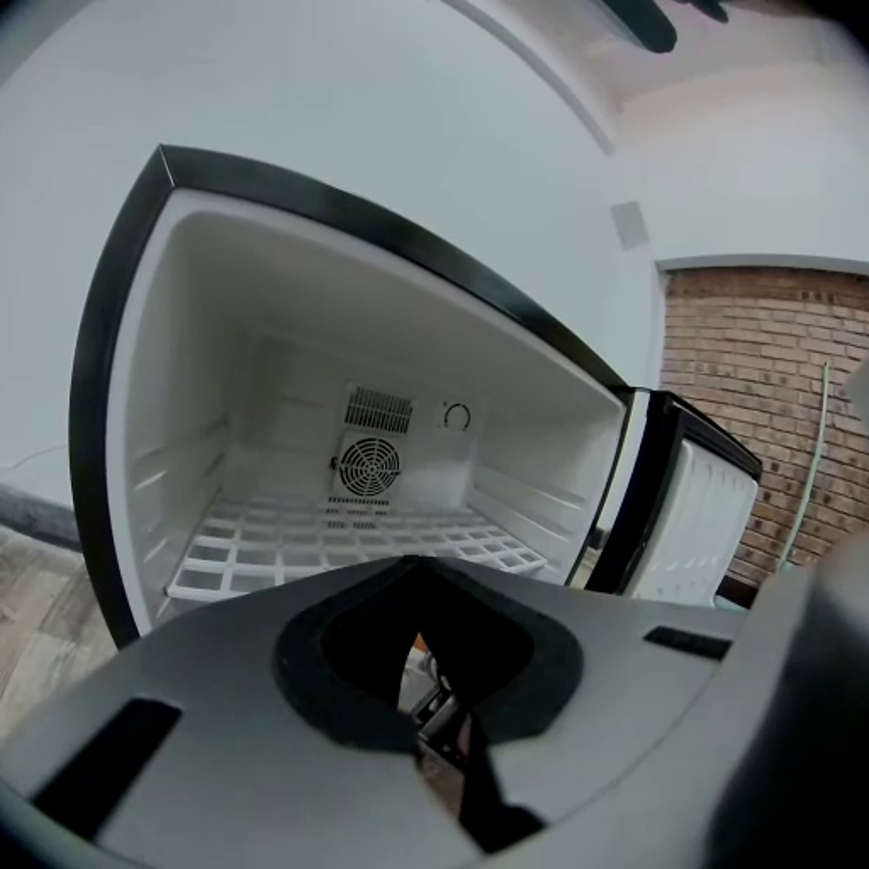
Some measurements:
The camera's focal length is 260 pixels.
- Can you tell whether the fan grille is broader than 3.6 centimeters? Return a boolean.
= true
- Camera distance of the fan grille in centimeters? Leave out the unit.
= 33.3
